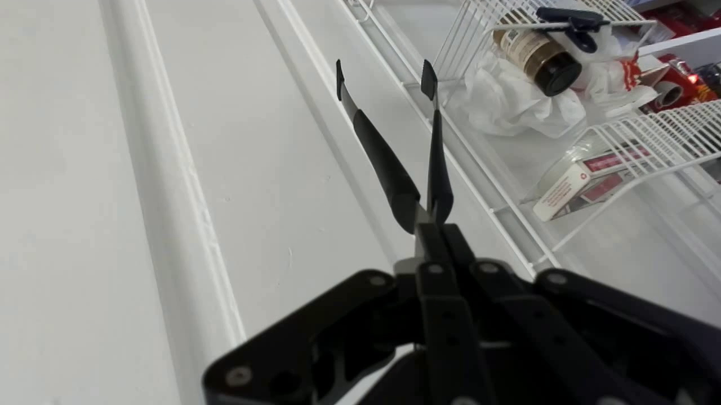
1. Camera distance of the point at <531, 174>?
I'd say 0.466 metres.
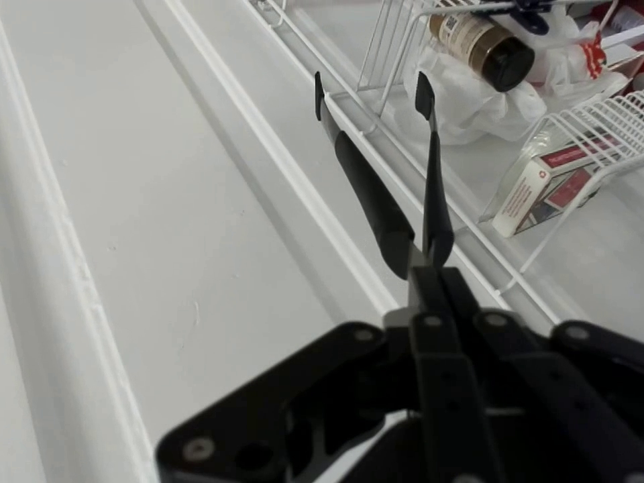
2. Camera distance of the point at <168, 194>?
I'd say 0.385 metres.
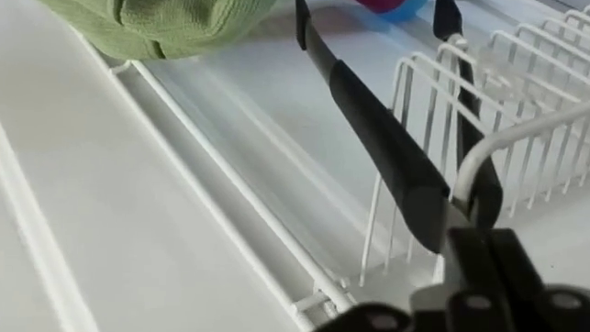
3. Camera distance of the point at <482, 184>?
I'd say 0.190 metres.
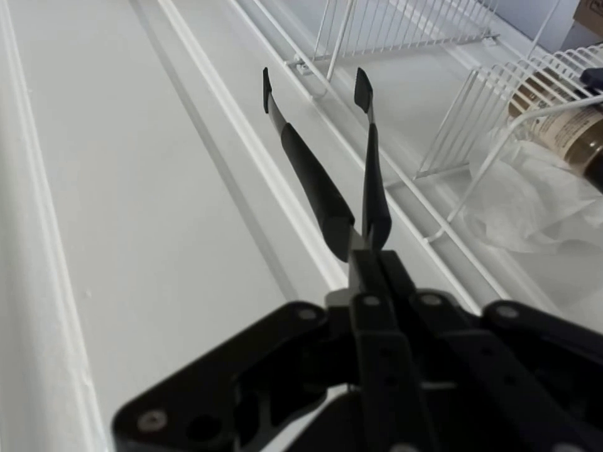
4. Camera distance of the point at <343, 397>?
I'd say 0.095 metres.
